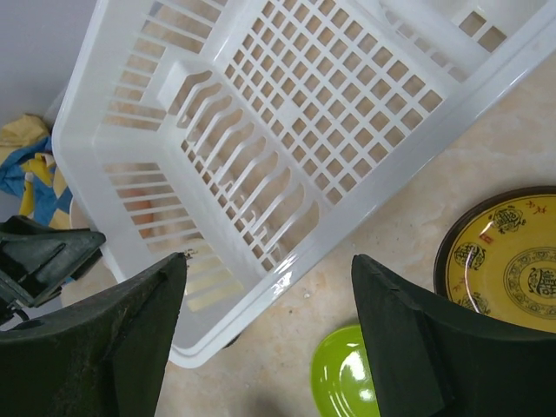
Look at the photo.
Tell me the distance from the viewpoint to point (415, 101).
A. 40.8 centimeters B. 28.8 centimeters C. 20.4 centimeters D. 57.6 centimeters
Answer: B
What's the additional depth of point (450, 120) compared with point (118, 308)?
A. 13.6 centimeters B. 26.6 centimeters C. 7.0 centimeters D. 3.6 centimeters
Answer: C
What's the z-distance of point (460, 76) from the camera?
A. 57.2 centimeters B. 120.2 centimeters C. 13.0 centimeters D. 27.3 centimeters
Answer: D
